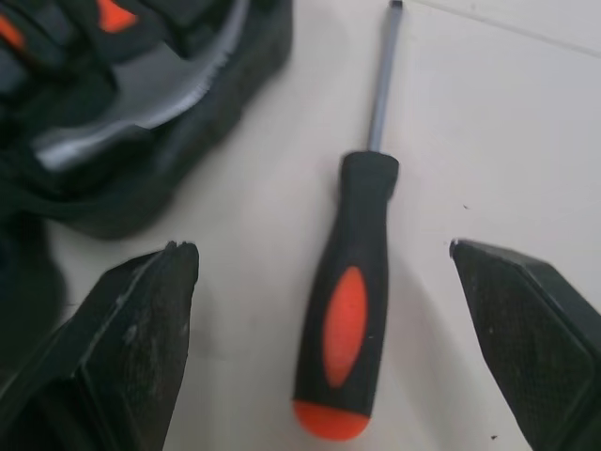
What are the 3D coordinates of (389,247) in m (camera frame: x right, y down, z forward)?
(0.035, 0.009, 0.147)

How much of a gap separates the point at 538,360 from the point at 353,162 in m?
0.102

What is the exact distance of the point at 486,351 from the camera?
3.25 inches

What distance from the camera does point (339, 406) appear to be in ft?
0.360

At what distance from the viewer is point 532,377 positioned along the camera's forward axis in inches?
2.61

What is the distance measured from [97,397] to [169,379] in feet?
0.070

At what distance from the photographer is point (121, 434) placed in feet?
0.187

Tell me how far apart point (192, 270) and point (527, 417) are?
0.080 metres

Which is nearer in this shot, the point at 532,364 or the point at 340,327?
the point at 532,364

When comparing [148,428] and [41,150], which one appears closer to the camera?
[148,428]

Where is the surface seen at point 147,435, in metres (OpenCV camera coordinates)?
(-0.026, 0.036, 0.063)

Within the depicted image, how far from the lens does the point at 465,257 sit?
0.095 meters

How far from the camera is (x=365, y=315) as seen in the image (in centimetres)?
12.0

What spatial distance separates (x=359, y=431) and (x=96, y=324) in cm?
8.8

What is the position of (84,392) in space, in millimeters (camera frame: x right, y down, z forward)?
(-30, 24, 52)

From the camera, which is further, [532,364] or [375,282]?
[375,282]

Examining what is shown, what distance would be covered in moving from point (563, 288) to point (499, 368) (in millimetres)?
23

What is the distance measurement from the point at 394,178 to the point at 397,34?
0.350ft

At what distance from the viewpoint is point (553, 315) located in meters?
0.061

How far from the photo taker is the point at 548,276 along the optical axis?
0.225ft

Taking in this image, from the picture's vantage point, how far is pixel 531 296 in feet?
0.219
